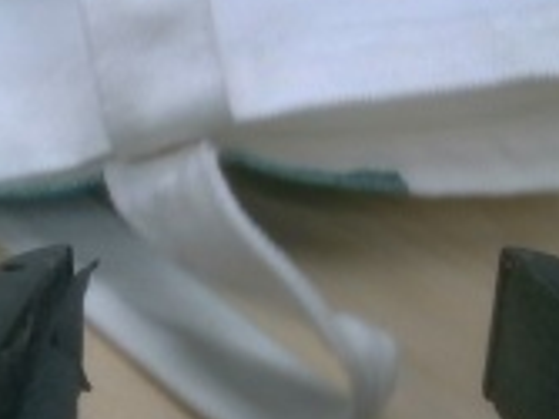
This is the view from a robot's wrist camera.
Can you see whether the spot at [169, 88] or the spot at [286, 212] is farther from the camera?
I think the spot at [286, 212].
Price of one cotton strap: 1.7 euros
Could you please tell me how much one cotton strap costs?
One cotton strap costs 1.7 euros.
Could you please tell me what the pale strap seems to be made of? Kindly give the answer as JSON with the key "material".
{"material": "fabric"}
At what distance from the camera does the spot at [363, 236] appear (mm)?
It's about 181 millimetres away.
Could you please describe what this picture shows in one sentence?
A blurry close-up shows a white cloth item with a pale strap looping down from it over a tan surface, with dark gripper fingers at the left and right edges.
Where along the depth axis is the loose strap located at [246, 330], counting from the camera (mm)?
About 158 millimetres.
Distance of the spot at [373, 159] from the lens (mm)?
Approximately 171 millimetres.
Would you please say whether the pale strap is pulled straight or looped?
Looped and loose
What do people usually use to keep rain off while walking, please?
An umbrella
